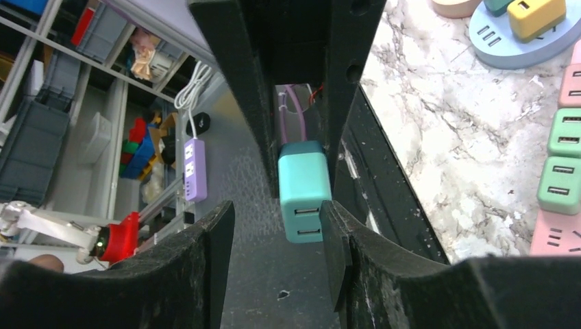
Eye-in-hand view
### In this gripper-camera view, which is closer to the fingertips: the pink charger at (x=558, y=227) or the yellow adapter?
The pink charger

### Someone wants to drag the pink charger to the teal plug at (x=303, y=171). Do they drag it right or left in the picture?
Left

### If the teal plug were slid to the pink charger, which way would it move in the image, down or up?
Down

